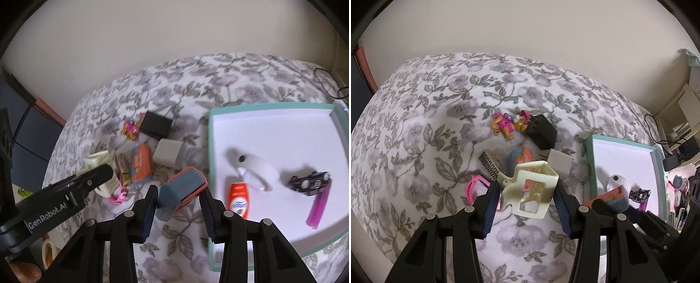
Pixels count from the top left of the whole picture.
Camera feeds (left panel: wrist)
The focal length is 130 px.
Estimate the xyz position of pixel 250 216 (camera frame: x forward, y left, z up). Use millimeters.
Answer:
(142, -95, -81)

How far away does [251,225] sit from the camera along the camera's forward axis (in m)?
0.066

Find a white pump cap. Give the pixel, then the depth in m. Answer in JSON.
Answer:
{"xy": [257, 172], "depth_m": 0.123}

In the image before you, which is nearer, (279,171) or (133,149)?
(279,171)

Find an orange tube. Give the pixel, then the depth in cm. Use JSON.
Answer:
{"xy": [239, 196], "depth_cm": 14.2}

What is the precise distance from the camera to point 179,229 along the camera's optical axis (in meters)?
0.171

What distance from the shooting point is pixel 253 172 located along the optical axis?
128 millimetres

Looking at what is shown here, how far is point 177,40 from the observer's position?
32.3 centimetres

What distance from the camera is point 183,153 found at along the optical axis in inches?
8.20

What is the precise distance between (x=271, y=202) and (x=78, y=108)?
87.4cm

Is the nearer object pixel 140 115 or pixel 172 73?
pixel 140 115

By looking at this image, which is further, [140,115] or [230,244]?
[140,115]

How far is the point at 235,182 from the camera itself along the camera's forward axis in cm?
16.9

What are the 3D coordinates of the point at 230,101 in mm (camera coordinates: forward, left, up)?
(228, -103, 100)

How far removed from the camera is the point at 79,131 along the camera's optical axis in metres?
0.432

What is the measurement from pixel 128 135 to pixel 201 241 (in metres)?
0.250

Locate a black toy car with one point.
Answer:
[310, 182]

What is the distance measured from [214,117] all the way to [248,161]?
0.103m

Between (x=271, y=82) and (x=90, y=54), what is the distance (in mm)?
702

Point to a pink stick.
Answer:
[318,207]

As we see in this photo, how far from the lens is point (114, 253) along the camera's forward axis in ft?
0.141

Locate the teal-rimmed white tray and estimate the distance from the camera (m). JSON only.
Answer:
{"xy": [211, 152], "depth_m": 0.177}
